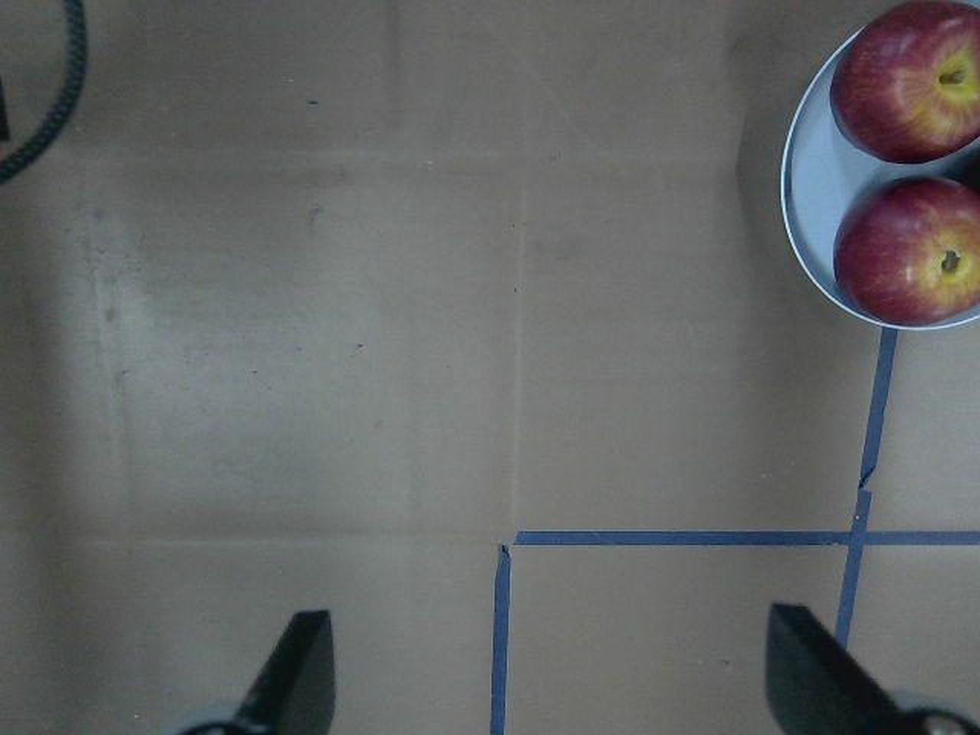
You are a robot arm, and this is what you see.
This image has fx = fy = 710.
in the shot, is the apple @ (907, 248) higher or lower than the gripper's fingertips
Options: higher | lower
higher

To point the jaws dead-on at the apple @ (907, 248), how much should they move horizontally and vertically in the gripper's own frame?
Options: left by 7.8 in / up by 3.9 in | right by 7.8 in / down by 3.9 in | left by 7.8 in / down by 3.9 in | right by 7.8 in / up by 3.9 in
right by 7.8 in / up by 3.9 in

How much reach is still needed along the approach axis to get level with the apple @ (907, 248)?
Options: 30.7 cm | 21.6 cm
21.6 cm

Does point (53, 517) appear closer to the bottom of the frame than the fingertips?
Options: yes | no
no

